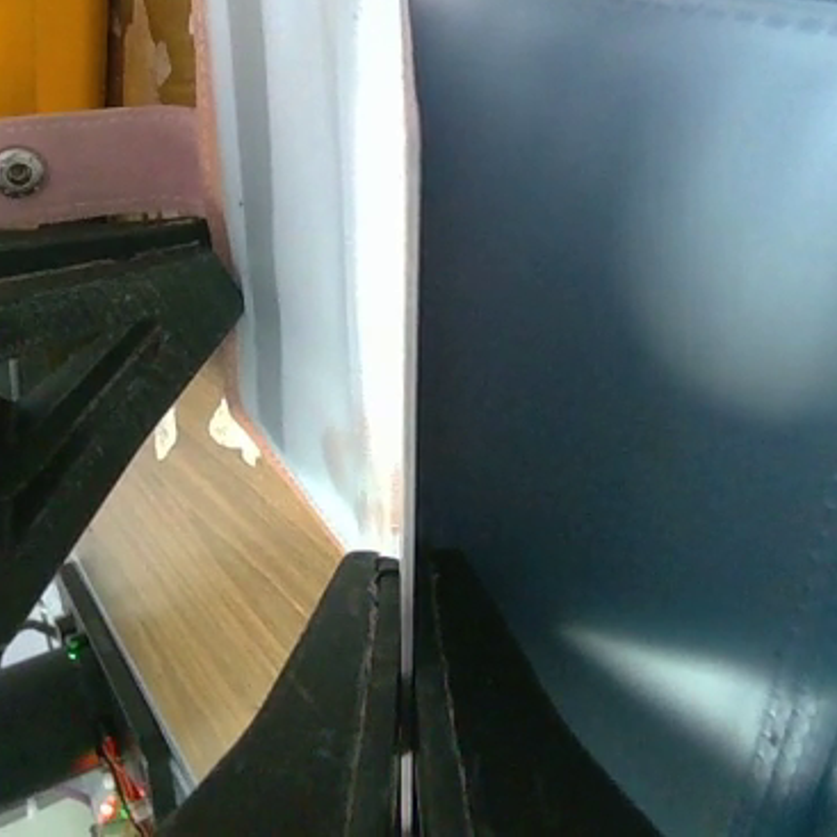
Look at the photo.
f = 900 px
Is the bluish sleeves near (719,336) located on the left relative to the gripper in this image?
Nope.

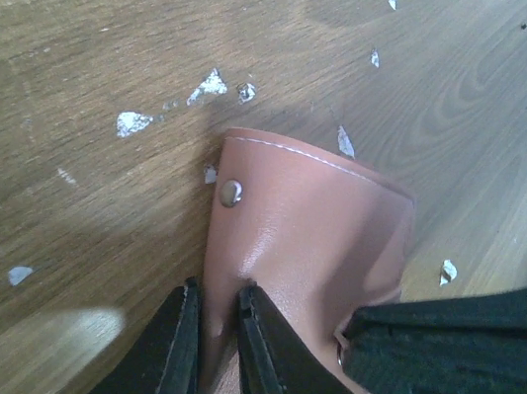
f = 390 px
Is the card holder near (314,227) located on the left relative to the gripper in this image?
Nope.

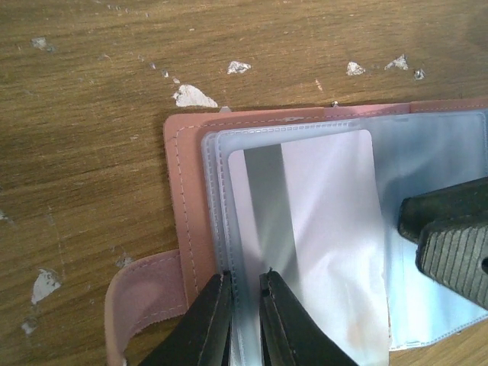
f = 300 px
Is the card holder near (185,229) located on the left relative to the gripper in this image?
Yep.

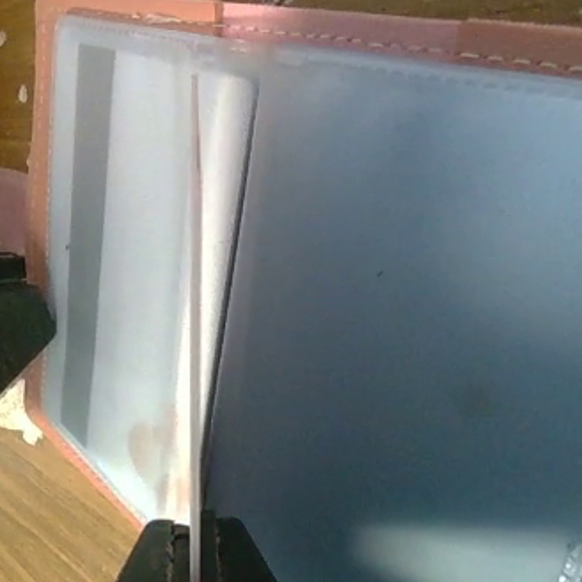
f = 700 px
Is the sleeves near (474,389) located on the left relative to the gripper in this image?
Nope.

